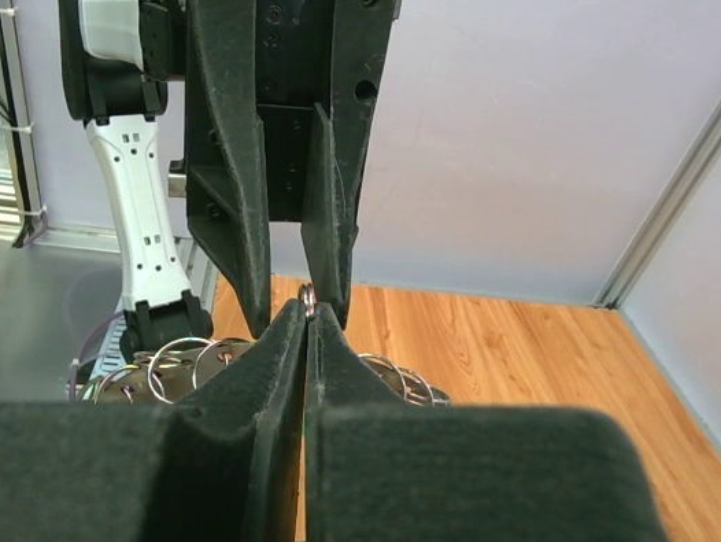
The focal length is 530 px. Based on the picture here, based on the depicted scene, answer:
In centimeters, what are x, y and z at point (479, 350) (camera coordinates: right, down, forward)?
(17.8, 11.9, 82.4)

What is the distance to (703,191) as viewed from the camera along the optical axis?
33.94 inches

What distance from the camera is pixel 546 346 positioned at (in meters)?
0.868

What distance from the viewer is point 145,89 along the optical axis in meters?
0.515

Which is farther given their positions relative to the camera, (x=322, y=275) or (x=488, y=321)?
(x=488, y=321)

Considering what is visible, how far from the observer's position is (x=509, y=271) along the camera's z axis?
98.2 cm

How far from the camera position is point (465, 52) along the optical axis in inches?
28.86

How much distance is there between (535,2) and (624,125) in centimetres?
25.2

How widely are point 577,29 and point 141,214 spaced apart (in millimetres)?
623

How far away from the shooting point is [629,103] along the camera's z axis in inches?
31.67

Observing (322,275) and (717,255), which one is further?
(717,255)

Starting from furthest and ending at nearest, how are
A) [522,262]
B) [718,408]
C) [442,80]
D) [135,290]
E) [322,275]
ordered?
[522,262]
[718,408]
[442,80]
[135,290]
[322,275]

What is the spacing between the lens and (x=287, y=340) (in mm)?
111

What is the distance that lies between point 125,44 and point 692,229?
2.850 feet

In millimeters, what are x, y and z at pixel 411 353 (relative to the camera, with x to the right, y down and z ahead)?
(74, 119, 789)

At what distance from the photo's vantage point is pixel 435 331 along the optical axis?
83.5cm

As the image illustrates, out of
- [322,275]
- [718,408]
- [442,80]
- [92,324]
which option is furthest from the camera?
[718,408]

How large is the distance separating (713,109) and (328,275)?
892mm

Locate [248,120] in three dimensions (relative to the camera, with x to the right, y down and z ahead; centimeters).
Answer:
(-3.6, -4.8, 16.7)

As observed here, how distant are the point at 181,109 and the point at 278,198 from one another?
0.604 metres

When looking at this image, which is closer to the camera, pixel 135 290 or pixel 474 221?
pixel 135 290

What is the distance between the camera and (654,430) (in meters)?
0.775
